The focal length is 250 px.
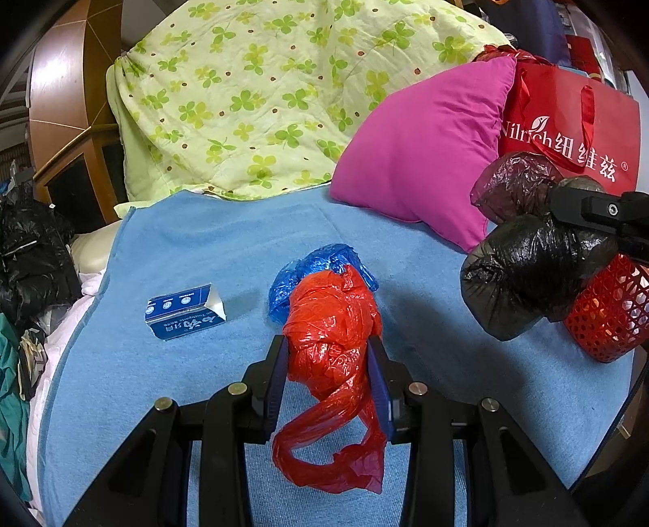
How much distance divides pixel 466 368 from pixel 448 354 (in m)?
0.022

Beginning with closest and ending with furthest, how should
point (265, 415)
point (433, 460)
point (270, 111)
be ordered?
point (433, 460)
point (265, 415)
point (270, 111)

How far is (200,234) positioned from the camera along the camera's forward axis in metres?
0.472

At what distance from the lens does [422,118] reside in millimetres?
318

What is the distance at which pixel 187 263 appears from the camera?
40.4 cm

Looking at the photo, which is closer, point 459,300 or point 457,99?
point 459,300

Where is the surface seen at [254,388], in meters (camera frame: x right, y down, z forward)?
(-0.024, 0.038, 0.077)

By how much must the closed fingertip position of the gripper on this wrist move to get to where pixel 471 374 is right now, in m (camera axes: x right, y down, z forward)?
(0.128, 0.048, 0.045)

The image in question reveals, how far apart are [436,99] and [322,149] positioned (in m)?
0.539

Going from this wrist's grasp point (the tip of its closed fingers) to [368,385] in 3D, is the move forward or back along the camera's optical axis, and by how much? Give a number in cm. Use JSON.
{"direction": "back", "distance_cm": 2.4}

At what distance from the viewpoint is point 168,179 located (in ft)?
2.522

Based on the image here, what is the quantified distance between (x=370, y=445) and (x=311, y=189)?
0.647 metres

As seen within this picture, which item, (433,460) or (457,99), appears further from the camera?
(457,99)

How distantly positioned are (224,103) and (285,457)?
100.6 cm

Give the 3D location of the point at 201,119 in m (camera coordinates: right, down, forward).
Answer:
(-0.448, -0.581, 0.693)

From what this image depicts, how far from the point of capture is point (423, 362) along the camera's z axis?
196 millimetres

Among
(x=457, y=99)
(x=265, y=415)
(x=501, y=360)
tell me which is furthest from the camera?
(x=457, y=99)

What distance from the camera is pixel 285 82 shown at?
71.8cm

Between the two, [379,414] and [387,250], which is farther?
[387,250]

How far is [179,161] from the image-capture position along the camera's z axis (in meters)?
0.671

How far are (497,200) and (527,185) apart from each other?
0.024 metres

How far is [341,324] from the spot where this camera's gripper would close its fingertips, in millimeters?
18

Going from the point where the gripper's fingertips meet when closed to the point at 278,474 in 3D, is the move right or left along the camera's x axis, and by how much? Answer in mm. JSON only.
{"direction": "left", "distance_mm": 32}

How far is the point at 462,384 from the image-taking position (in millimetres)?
170

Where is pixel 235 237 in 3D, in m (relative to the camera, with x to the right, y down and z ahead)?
(-0.171, -0.078, 0.454)

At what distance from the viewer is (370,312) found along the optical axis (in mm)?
131

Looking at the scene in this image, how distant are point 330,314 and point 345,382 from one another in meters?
0.035
